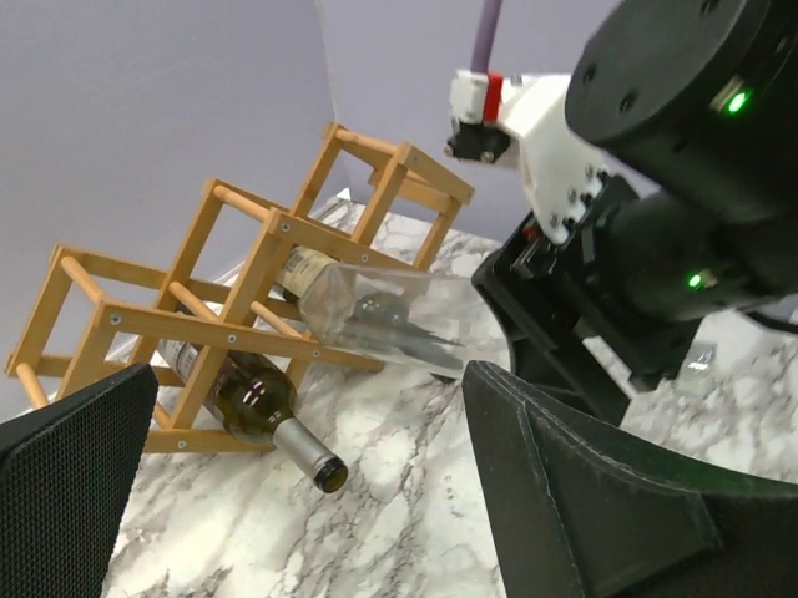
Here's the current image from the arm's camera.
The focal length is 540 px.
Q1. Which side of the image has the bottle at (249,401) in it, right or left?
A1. Left

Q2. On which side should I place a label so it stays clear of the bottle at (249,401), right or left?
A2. Right

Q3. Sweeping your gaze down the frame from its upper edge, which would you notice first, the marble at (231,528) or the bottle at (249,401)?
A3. The bottle

